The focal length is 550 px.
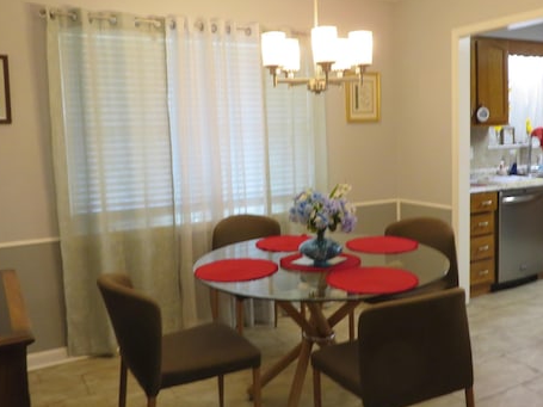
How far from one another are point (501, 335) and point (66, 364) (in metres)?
2.73

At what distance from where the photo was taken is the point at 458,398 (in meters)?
2.79

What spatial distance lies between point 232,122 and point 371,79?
1.29 meters

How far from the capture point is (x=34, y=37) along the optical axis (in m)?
3.20

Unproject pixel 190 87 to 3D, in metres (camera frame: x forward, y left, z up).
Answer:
(3.54, 0.52, 0.74)

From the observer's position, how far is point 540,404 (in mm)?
2672

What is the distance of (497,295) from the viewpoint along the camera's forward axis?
433 cm

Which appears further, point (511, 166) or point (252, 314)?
point (511, 166)

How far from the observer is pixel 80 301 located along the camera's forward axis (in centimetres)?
342

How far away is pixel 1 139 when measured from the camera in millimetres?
3183

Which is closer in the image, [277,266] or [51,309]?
[277,266]

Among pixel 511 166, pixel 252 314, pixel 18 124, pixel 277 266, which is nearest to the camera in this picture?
pixel 277 266

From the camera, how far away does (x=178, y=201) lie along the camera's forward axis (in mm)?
3589

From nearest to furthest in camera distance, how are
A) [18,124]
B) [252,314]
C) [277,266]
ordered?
[277,266]
[18,124]
[252,314]

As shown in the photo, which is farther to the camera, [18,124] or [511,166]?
[511,166]

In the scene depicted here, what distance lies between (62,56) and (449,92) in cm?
258

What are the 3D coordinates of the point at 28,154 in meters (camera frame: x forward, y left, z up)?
(3.25, 1.39, 0.28)

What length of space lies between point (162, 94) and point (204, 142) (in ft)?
1.31

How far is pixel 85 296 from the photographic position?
343cm

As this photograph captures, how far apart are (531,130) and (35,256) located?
451cm

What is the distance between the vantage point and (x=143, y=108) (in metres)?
3.44

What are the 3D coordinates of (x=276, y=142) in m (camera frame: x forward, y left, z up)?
(3.87, -0.04, 0.43)

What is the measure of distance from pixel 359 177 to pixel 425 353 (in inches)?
97.7
